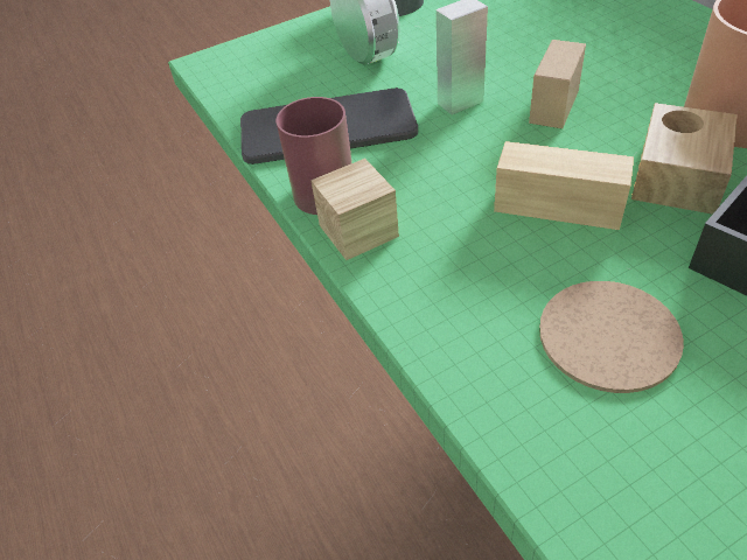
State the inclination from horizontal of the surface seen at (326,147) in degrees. 90°
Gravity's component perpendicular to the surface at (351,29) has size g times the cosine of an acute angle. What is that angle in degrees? 90°
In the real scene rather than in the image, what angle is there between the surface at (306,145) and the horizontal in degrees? 90°
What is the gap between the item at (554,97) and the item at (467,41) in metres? 0.048 m
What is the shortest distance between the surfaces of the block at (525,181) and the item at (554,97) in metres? 0.084 m
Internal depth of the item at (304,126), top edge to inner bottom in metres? 0.069 m
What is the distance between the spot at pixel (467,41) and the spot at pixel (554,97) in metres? 0.087 m
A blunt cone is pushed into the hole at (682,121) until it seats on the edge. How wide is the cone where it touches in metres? 0.030 m
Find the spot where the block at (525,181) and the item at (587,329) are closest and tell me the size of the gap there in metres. 0.056 m
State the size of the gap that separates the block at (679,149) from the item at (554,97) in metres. 0.067 m
